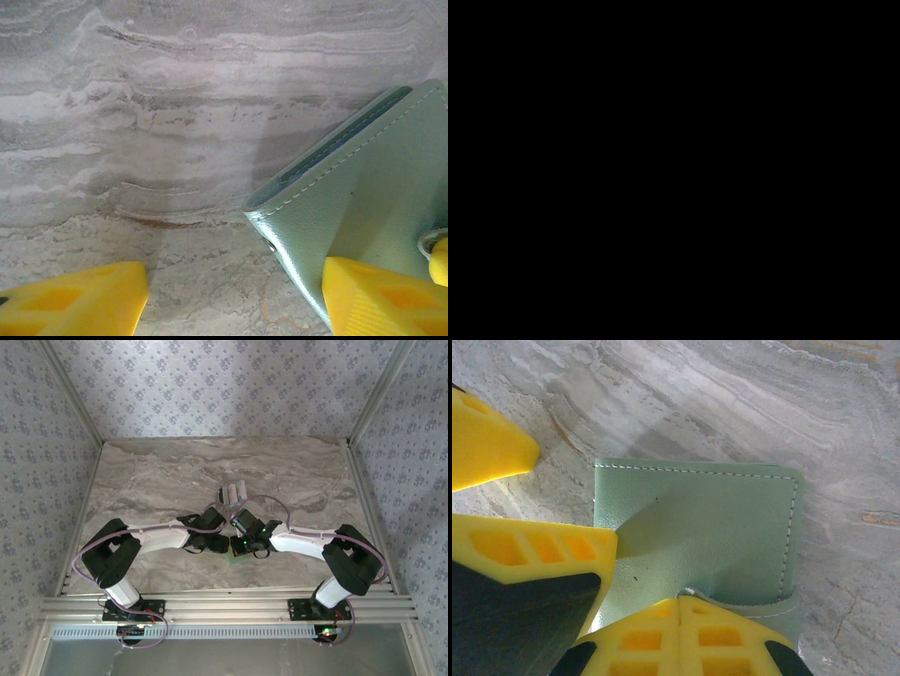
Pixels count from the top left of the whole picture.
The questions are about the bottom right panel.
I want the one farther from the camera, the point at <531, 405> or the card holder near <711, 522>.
I think the point at <531, 405>.
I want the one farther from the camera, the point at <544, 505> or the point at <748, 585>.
I think the point at <544, 505>.
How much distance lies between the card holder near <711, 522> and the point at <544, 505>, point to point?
Roughly 8.7 centimetres in a straight line.
